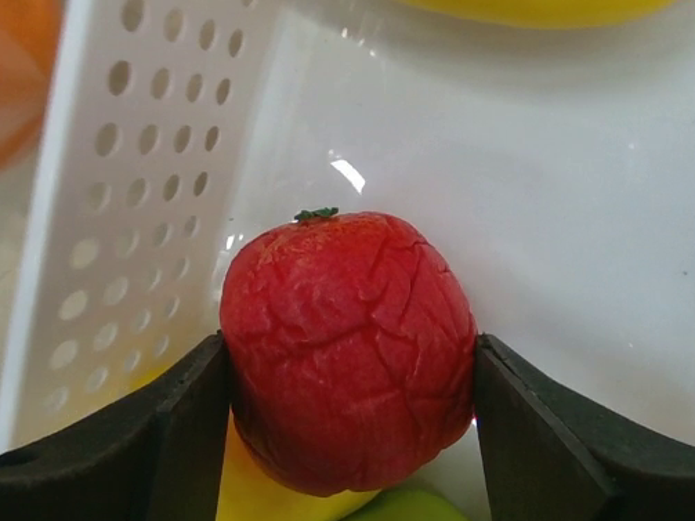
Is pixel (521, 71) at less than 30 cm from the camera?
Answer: Yep.
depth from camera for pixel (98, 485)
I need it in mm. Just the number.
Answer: 66
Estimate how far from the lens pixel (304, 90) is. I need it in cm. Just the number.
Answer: 19.7
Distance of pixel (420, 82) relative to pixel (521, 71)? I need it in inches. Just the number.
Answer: 1.2
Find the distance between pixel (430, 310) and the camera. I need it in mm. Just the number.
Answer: 130
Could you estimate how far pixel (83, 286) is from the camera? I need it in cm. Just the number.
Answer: 15.9
